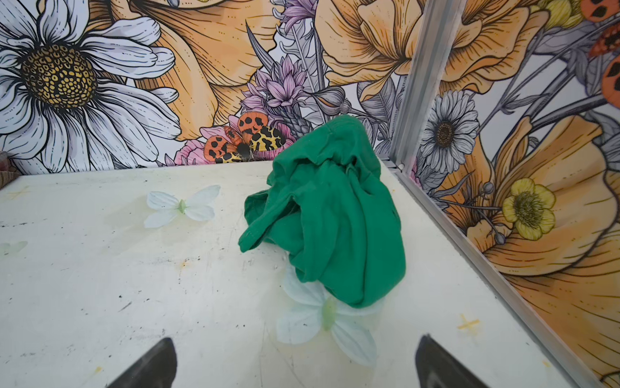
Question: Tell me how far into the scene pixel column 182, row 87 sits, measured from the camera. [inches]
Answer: 15.3

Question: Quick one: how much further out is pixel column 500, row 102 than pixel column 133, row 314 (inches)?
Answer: 4.8

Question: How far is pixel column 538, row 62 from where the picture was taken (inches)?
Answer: 11.2

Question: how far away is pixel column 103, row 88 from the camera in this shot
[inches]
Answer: 14.5

